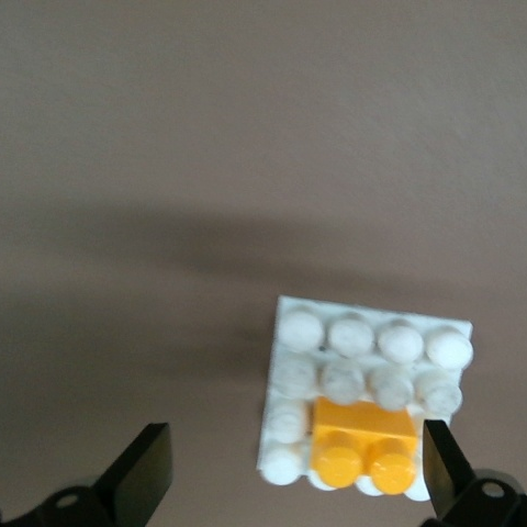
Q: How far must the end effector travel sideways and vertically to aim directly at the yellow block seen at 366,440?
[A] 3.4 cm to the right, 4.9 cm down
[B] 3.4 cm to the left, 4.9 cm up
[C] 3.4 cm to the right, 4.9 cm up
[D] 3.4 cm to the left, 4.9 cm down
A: [A] 3.4 cm to the right, 4.9 cm down
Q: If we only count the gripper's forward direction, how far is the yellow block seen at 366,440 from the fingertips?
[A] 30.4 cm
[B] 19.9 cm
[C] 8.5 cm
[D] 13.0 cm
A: [C] 8.5 cm
